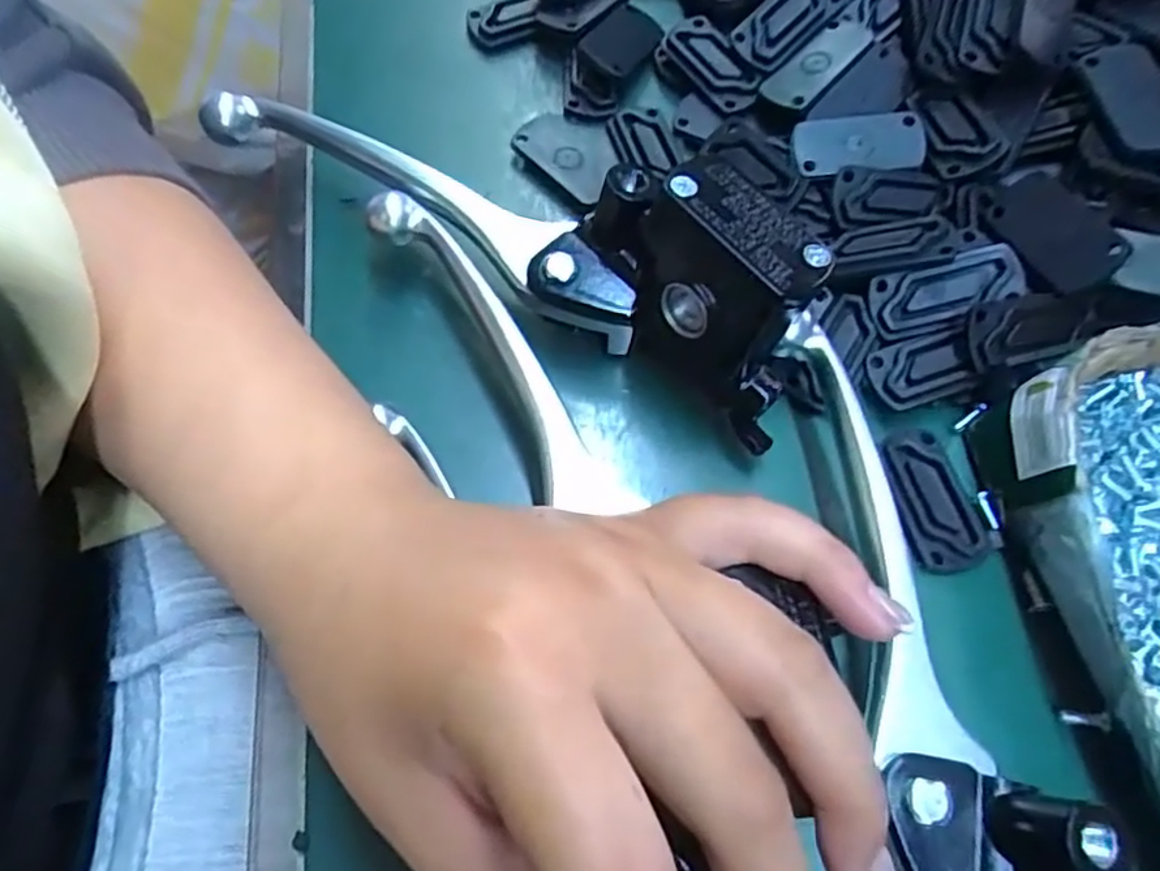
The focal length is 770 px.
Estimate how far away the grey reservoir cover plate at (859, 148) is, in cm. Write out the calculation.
Opposite edges: (791, 151), (926, 137)
Actual size ~ 5.1 cm
Apparent size = sqrt((926 - 791)**2 + (151 - 137)**2) = 136 px
Distance = focal length * actual size / apparent size = 770 * 5.1 / 136 = 28.9 cm
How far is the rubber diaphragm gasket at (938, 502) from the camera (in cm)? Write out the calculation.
Opposite edges: (898, 431), (968, 570)
Actual size ~ 5.2 cm
Apparent size = sqrt((968 - 898)**2 + (570 - 431)**2) = 156 px
Distance = focal length * actual size / apparent size = 770 * 5.2 / 156 = 25.7 cm
